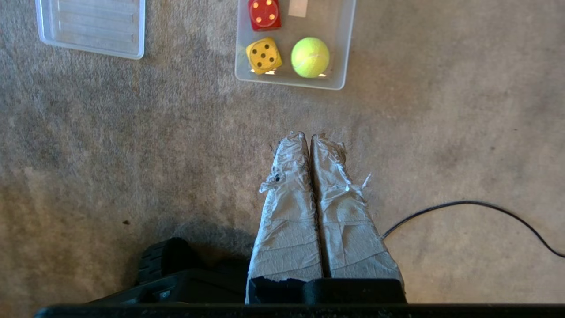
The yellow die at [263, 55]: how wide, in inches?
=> 2.0 inches
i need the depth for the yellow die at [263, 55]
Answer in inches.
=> 19.0 inches
